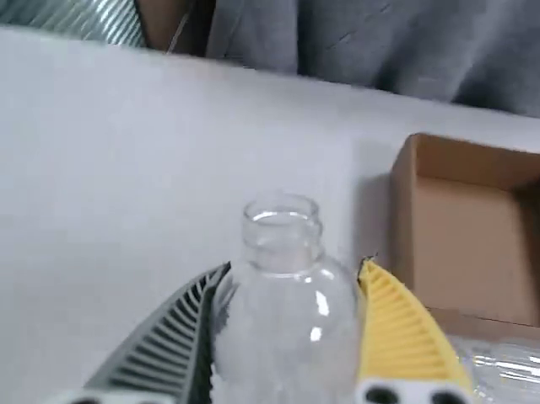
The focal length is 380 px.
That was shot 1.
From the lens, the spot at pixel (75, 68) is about 393 millimeters away.
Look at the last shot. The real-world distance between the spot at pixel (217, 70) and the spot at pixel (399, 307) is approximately 349 millimeters.
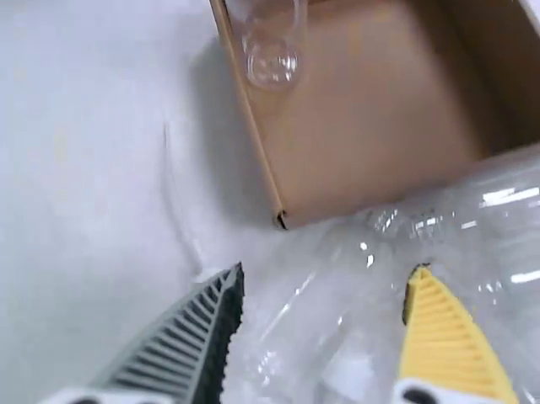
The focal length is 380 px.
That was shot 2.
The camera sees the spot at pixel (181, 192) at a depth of 234 millimeters.
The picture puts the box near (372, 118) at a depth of 236 millimeters.
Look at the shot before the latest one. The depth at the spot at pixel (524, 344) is 293 millimeters.
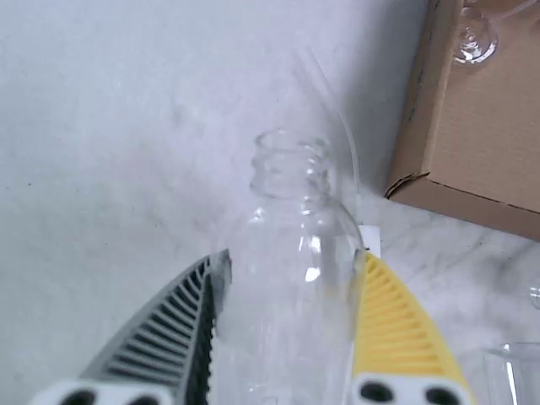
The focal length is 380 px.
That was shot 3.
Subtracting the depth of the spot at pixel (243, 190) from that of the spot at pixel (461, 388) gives -143 millimeters.
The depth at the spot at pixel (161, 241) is 209 millimeters.
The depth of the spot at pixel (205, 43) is 236 millimeters.
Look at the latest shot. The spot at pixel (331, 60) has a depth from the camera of 235 millimeters.
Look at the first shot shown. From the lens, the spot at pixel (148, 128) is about 365 millimeters away.
